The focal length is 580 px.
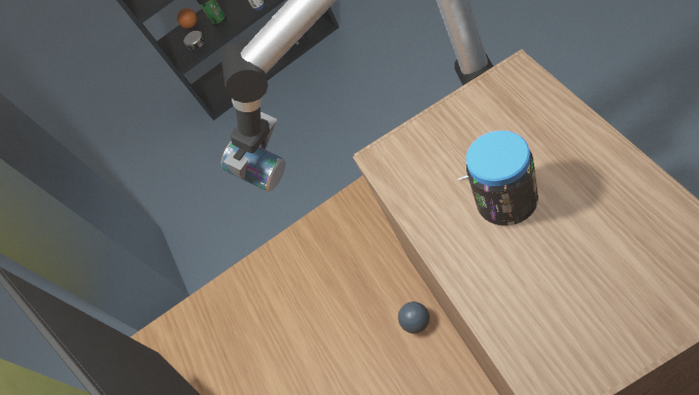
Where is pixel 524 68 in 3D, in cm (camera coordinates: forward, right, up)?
(85.7, 25.6, 18.9)

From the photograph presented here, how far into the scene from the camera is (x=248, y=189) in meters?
2.30

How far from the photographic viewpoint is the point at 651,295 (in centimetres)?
62.7

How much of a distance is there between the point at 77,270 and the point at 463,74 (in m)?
1.33

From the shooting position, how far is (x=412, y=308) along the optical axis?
1016 millimetres

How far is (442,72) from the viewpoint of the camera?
229.5 cm

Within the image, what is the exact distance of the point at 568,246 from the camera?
0.69 metres

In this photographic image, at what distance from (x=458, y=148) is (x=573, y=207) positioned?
18.0 centimetres

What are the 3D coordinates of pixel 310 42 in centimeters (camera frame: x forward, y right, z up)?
(263.7, -17.5, 69.4)

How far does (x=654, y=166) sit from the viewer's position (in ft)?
2.32

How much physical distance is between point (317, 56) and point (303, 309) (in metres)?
1.68

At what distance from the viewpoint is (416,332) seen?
102.1 cm

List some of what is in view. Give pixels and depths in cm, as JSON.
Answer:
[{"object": "ball", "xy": [413, 317], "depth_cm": 100.8}, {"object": "can", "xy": [258, 167], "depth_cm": 113.6}, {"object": "jar", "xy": [502, 177], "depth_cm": 64.6}]

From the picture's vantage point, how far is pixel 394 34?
2506 mm
